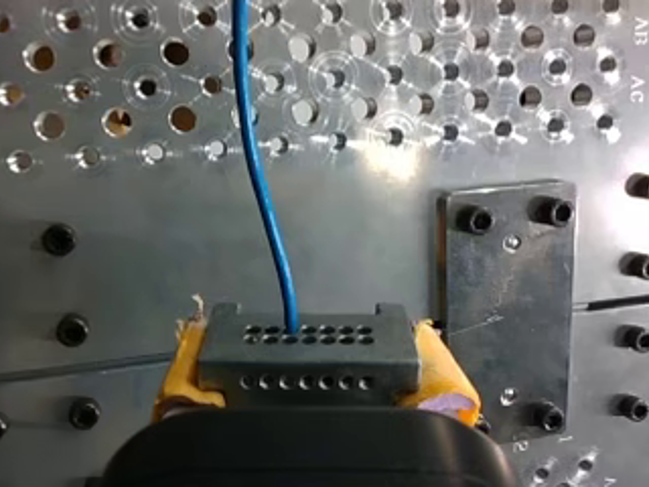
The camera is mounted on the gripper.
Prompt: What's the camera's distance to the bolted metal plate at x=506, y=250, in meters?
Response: 0.220

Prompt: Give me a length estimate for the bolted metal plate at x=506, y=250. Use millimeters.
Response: 99

